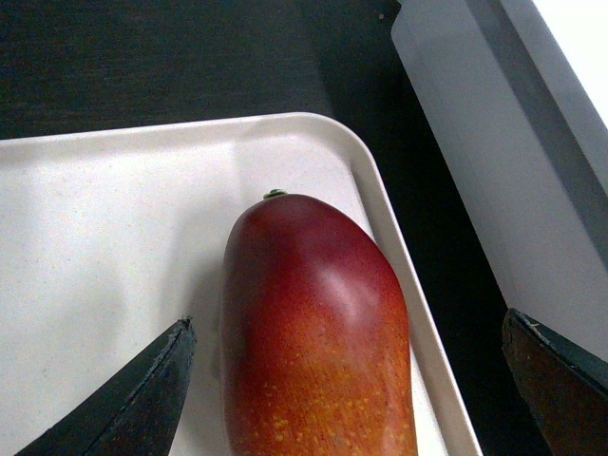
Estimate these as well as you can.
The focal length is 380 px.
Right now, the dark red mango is 0.8 centimetres from the gripper tips.
